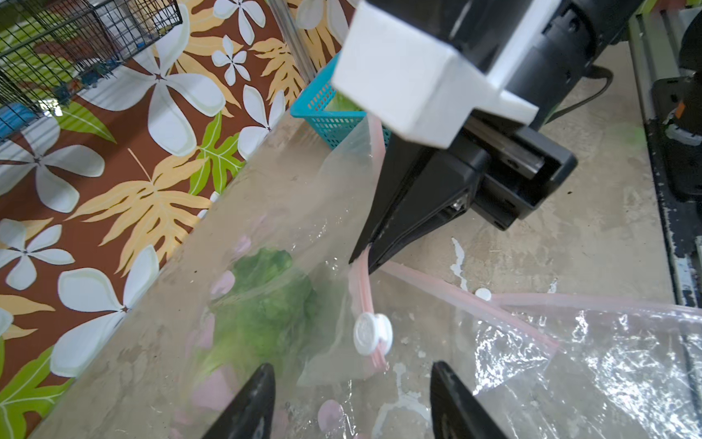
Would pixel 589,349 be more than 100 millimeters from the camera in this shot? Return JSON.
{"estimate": true}
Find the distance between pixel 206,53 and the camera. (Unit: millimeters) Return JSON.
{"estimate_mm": 607}
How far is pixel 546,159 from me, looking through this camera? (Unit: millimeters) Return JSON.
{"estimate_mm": 117}
